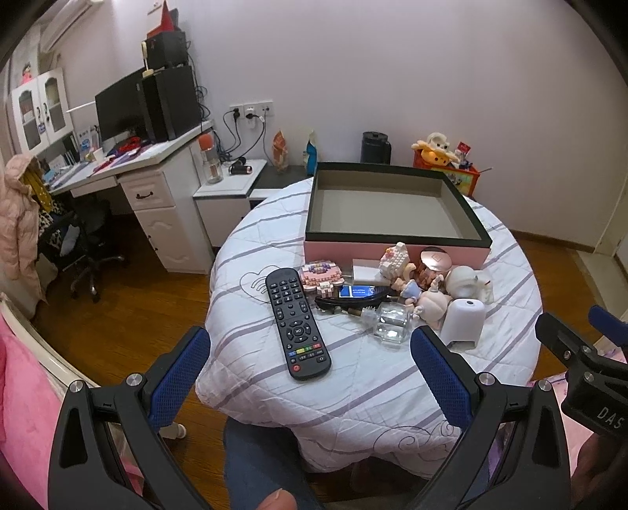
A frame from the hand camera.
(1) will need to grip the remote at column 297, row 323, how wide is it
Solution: 4.3 cm
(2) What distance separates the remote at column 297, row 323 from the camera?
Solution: 26.4 cm
